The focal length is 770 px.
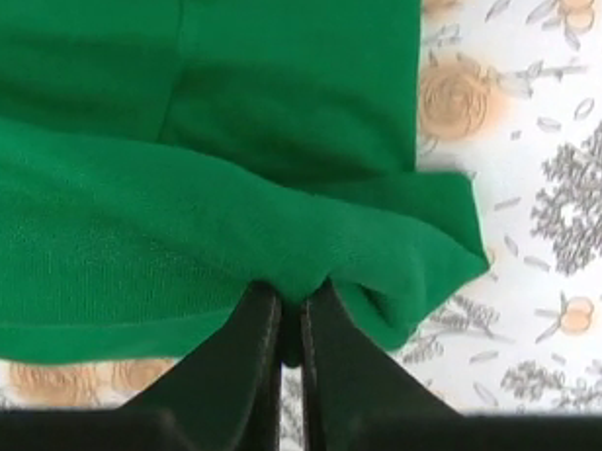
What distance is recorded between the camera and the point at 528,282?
284 millimetres

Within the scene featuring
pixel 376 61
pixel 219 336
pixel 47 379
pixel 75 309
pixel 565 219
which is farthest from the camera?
pixel 47 379

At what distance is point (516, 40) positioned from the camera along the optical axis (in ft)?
0.800

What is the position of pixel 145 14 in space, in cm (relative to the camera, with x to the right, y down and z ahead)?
(-5.0, -6.8, 24.5)

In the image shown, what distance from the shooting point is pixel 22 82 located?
0.262 metres

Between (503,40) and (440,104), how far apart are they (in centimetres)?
2.9

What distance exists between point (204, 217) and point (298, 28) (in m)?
0.119

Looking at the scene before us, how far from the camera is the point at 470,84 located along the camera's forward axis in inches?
9.94

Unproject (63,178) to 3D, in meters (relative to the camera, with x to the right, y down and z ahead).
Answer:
(-0.045, -0.009, 0.146)

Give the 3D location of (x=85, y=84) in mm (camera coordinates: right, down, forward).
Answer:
(-74, -48, 259)

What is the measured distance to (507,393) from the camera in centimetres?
30.8

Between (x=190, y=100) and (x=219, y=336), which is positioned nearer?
(x=219, y=336)

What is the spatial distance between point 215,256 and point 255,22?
0.398ft

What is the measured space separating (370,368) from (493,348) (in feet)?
0.712

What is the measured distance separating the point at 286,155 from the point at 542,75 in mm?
88

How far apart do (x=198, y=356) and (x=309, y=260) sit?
39 mm

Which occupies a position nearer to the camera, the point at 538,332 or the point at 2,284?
the point at 2,284

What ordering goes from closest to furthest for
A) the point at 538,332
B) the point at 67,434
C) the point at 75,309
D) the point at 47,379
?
the point at 67,434 < the point at 75,309 < the point at 538,332 < the point at 47,379

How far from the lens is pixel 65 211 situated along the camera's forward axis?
0.497 feet

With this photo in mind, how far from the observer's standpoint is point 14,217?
154mm

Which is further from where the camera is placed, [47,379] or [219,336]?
[47,379]

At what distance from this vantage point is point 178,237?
14.5 centimetres

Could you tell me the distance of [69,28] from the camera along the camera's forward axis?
0.822 ft
